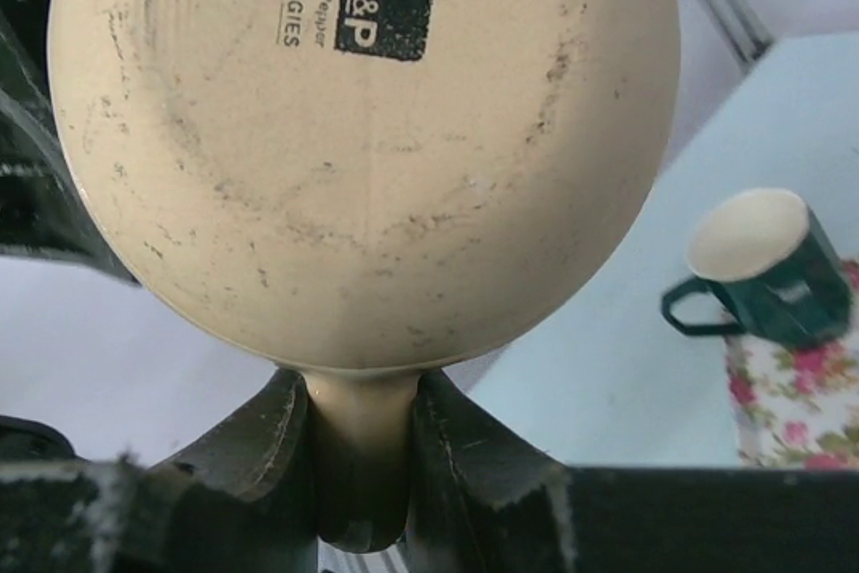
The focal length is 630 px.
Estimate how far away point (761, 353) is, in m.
0.49
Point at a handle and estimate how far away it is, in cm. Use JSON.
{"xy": [362, 414], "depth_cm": 10.0}
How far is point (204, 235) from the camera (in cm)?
8.1
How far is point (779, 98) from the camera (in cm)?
66.2
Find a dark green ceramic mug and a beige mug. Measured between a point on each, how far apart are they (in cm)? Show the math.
Dark green ceramic mug: at (761, 254), depth ≈ 41.7 cm
Beige mug: at (365, 122), depth ≈ 7.9 cm
Difference across the image ≈ 26.5 cm
Depth difference = 41.7 - 7.9 = 33.8 cm
Total distance = sqrt(difference across the image^2 + depth difference^2) = sqrt(26.5^2 + 33.8^2) = 42.9 cm
